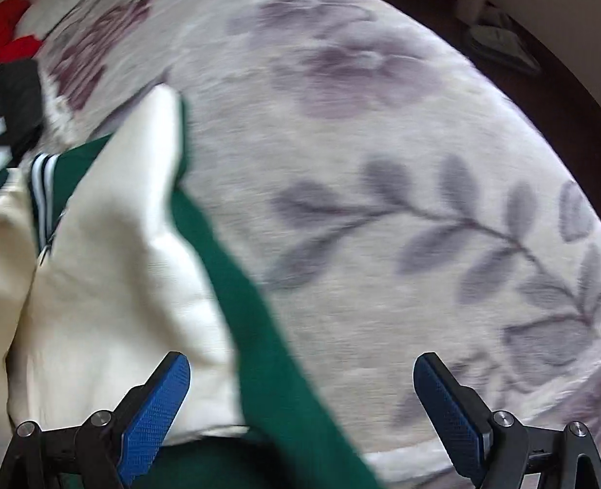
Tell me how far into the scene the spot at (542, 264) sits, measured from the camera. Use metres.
That's 0.167 m.
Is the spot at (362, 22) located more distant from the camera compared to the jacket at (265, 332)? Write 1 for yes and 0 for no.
1
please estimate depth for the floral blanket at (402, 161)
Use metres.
Roughly 0.205 m.
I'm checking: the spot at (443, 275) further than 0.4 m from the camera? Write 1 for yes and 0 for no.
0
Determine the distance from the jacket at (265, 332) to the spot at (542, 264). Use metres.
~0.206 m
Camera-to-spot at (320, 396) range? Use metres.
About 0.179 m.
